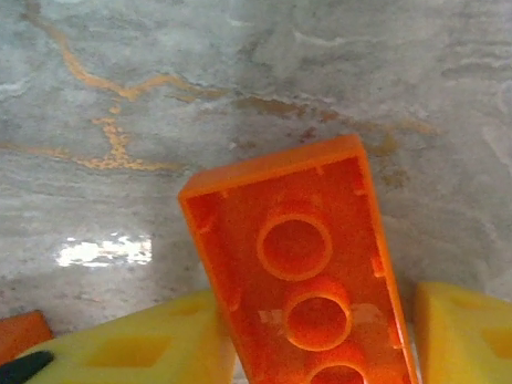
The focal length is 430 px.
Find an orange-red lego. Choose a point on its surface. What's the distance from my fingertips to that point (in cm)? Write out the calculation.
Where the fingertips would meet: at (325, 304), depth ≈ 9.3 cm
Orange-red lego: at (286, 229), depth ≈ 7.9 cm
Ahead = object depth − fingertip depth = 7.9 − 9.3 = -1.4 cm
Right of the fingertips ≈ -0.7 cm
Down from the fingertips ≈ -1.9 cm
Straight-line distance = √(ahead² + right² + down²) = √((-1.4)² + (-0.7)² + (-1.9)²) = 2.5 cm
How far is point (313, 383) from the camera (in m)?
0.089
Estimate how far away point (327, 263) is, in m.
0.081
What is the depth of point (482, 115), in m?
0.083
